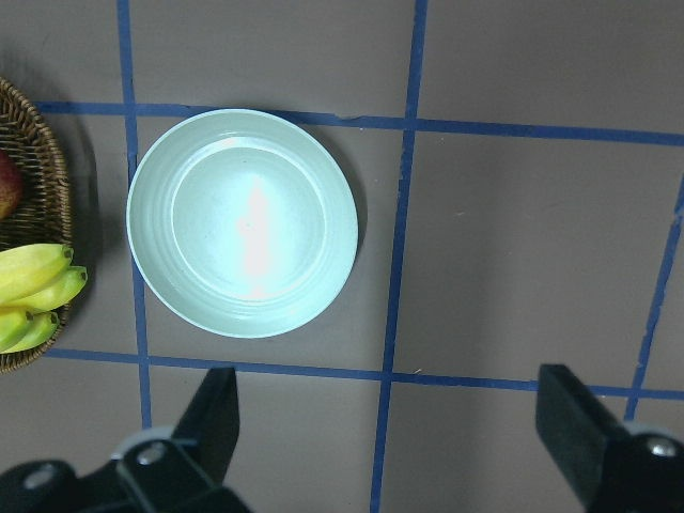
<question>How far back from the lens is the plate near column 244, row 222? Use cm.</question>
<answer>44.0 cm from the camera.</answer>
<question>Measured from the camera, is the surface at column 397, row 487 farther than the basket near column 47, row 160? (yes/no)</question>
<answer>Yes</answer>
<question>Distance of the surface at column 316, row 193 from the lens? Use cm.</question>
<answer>The surface at column 316, row 193 sits about 42.8 cm away.</answer>
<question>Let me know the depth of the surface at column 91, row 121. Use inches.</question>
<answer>16.8 in, roughly.</answer>
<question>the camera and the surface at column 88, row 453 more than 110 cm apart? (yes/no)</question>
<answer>No</answer>
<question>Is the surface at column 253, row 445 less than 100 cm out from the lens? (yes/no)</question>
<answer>Yes</answer>
